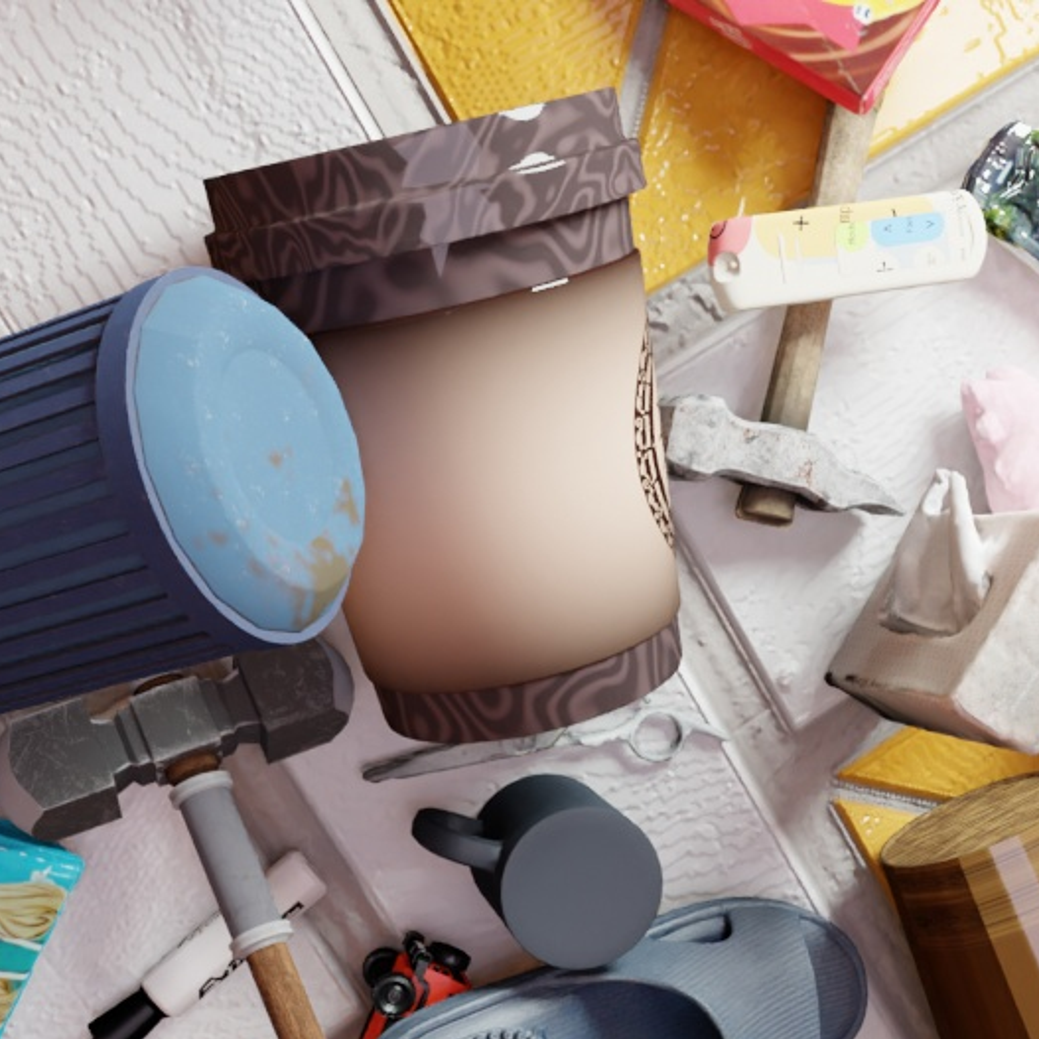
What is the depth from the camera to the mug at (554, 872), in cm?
79.6
